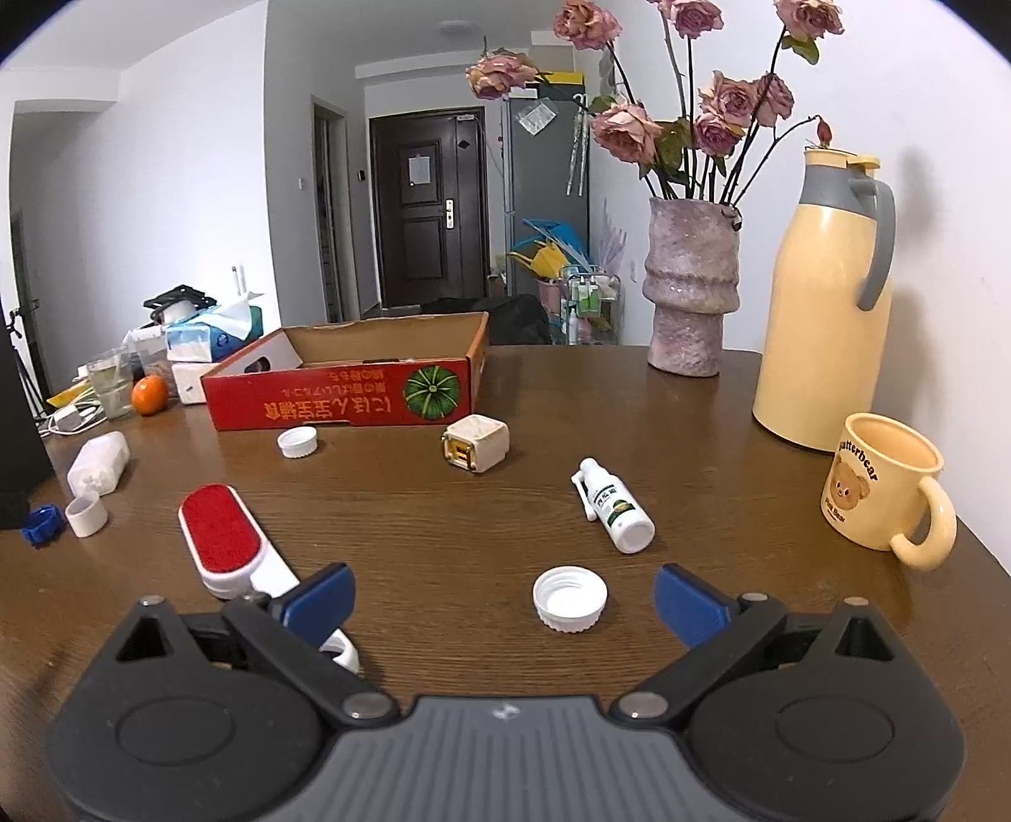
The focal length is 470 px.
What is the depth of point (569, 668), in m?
0.228
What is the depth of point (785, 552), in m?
0.293
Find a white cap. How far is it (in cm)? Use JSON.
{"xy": [570, 597], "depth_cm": 26.0}
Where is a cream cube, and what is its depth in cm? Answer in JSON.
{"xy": [475, 443], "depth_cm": 38.5}
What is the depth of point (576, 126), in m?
2.475
